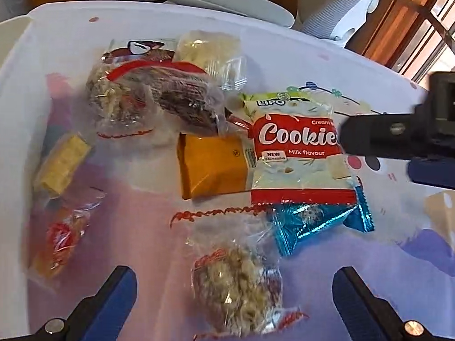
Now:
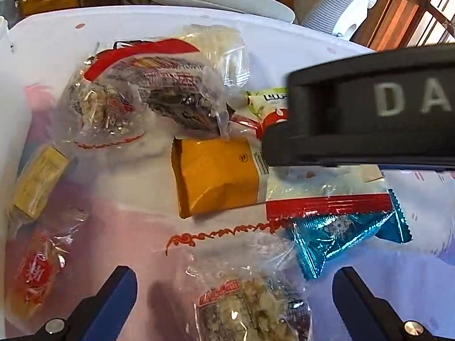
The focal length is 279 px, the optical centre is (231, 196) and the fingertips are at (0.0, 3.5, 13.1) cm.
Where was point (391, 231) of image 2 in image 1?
[356, 221]
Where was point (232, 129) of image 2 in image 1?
[228, 129]
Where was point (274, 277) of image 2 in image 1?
[255, 249]
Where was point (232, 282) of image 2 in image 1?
[221, 250]
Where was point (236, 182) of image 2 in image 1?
[229, 173]
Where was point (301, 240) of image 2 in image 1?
[278, 222]
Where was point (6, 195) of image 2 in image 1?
[31, 172]
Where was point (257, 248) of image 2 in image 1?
[243, 226]
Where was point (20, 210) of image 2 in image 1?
[49, 187]
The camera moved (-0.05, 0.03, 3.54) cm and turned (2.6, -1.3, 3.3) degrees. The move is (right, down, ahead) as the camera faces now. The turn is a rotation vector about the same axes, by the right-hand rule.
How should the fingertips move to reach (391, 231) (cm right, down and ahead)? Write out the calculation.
Match in image 1: (356, 221)
Lens distortion: too large to triangulate
Depth by eye ≈ 13.8 cm
Right of the camera ≈ 9.0 cm
Down from the camera ≈ 2.0 cm
From the fingertips = (right, down, depth) − fingertips = (9.0, 2.0, 13.8) − (0.0, 3.5, 13.1) = (9.0, -1.5, 0.7) cm
Would the fingertips close on that exact spot? no
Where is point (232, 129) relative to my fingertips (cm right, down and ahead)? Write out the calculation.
Match in image 1: (228, 129)
Lens distortion: small
With the camera's turn undone = (228, 129) rotated by (-2.6, 1.3, -3.3) degrees = (231, 142)
Parallax in y = 142 − 129 = 13 px
Pixels from centre = 142 − 196 = -54 px
Depth = (focal length × move down − pixels from centre × move ahead) / parallax = (279 × 0.03 − (-54) × 3.54) / 13 = (8.37 − (-191.16)) / 13 = 199.53 / 13 = 15.3 cm
Right of the camera = (x − centre x) × depth / focal length = (232 − 231) × 15.3 / 279 = 0.1 cm
Down from the camera = (y − centre y) × depth / focal length = (129 − 196) × 15.3 / 279 = -3.7 cm
From the fingertips = (right, down, depth) − fingertips = (0.1, -3.7, 15.3) − (0.0, 3.5, 13.1) = (0.1, -7.2, 2.2) cm
Would the fingertips close on that exact spot? no
